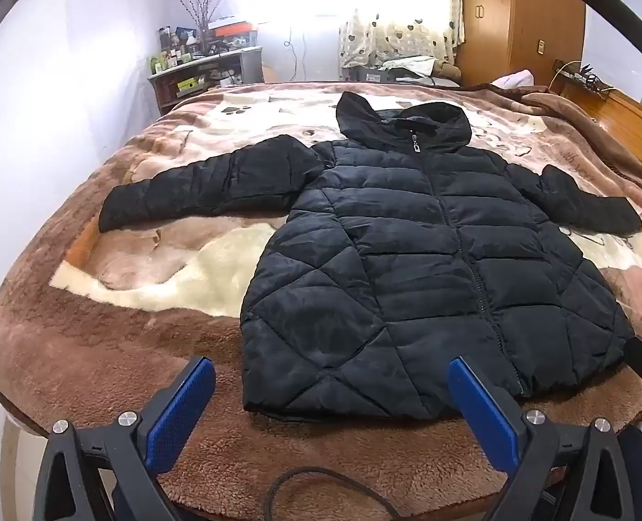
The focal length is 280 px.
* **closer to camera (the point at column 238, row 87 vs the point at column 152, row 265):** the point at column 152, row 265
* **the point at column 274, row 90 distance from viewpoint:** 106.3 centimeters
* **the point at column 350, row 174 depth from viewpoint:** 45.5 centimeters
